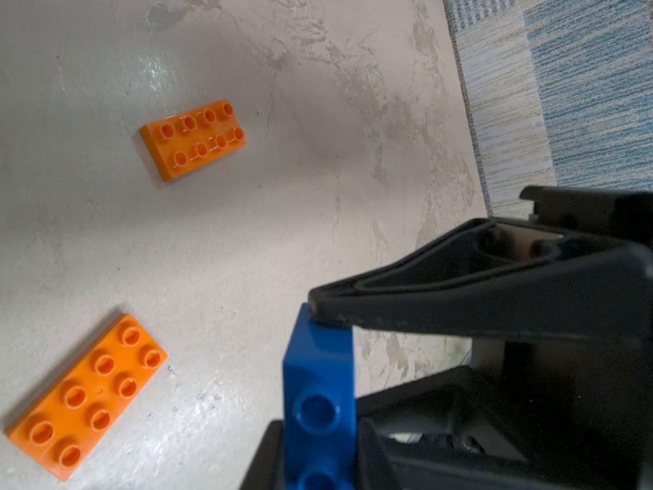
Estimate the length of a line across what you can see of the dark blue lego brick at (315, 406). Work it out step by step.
Physical span ≈ 1.6 cm
Edges: (283, 408), (355, 405)
Span in the image = √((355 − 283)² + (408 − 405)²) = 72 px
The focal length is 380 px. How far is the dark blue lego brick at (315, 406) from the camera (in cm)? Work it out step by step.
Depth = focal length × physical span ÷ span in the image = 380 × 1.6 ÷ 72 = 8.4 cm
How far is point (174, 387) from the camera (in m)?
0.214
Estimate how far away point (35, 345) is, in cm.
17.1
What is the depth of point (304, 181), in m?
0.319
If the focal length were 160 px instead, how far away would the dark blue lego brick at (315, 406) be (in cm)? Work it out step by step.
Depth = focal length × physical span ÷ span in the image = 160 × 1.6 ÷ 72 = 3.6 cm
